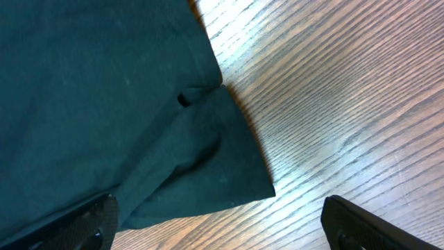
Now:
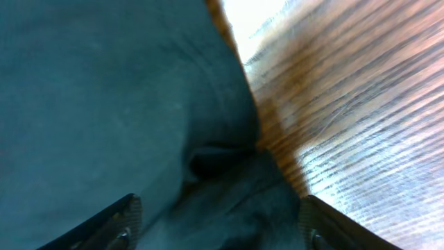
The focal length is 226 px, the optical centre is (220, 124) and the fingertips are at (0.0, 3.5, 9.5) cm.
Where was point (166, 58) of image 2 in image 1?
[163, 33]
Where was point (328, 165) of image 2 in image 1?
[262, 101]
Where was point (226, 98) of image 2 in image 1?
[199, 60]
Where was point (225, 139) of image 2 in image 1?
[198, 84]
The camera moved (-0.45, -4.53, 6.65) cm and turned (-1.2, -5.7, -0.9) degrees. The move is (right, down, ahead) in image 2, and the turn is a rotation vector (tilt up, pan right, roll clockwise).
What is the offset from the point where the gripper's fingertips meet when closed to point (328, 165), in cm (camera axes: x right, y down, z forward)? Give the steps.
In image 1: (262, 101)
Lens distortion: small
Corrected for the turn = (262, 101) rotated by (1.2, 5.7, 0.9) degrees = (286, 96)
Parallax in y = 96 - 165 = -69 px
Pixels from centre = 96 - 124 = -28 px
Depth = (focal length · move down - pixels from centre · move ahead) / parallax = (226 · (-4.53) - (-28) · 6.65) / (-69) = (-1023.78 - (-186.2)) / (-69) = -837.58 / (-69) = 12.1 cm
Right of the camera = (x - centre x) · depth / focal length = (328 - 220) · 12.1 / 226 = 5.8 cm
Down from the camera = (y - centre y) · depth / focal length = (165 - 124) · 12.1 / 226 = 2.2 cm
From the fingertips = (right, down, depth) - fingertips = (5.8, 2.2, 12.1) - (0.0, 3.5, 9.5) = (5.8, -1.3, 2.6) cm
Between the fingers? no
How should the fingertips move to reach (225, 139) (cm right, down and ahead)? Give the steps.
In image 1: (198, 84)
Lens distortion: small
Corrected for the turn = (198, 84) rotated by (1.2, 5.7, 0.9) degrees = (221, 79)
Parallax in y = 79 - 139 = -60 px
Pixels from centre = 79 - 124 = -45 px
Depth = (focal length · move down - pixels from centre · move ahead) / parallax = (226 · (-4.53) - (-45) · 6.65) / (-60) = (-1023.78 - (-299.25)) / (-60) = -724.53 / (-60) = 12.1 cm
Right of the camera = (x - centre x) · depth / focal length = (225 - 220) · 12.1 / 226 = 0.3 cm
Down from the camera = (y - centre y) · depth / focal length = (139 - 124) · 12.1 / 226 = 0.8 cm
From the fingertips = (right, down, depth) - fingertips = (0.3, 0.8, 12.1) - (0.0, 3.5, 9.5) = (0.3, -2.7, 2.6) cm
Between the fingers? no
